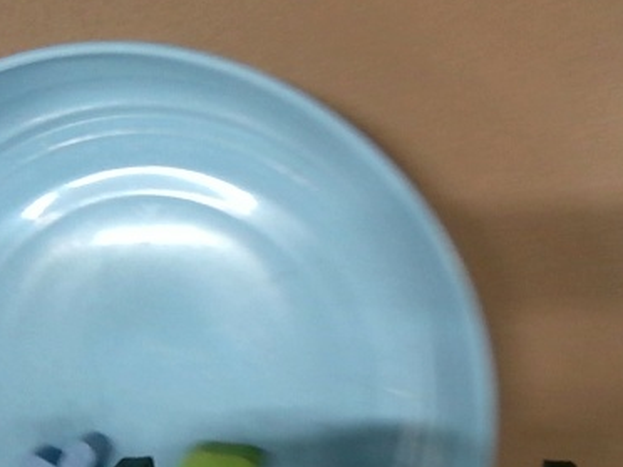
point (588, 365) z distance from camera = 188 mm
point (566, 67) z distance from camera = 185 mm
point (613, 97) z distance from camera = 184 mm
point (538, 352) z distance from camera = 190 mm
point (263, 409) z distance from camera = 199 mm
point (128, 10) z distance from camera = 203 mm
